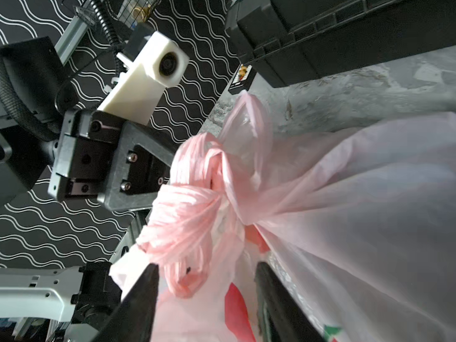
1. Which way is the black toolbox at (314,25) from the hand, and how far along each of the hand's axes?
Approximately 14.2 cm to the right, 11.0 cm up and 26.9 cm forward.
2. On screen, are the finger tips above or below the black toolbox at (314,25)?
In the picture, the finger tips are below the black toolbox at (314,25).
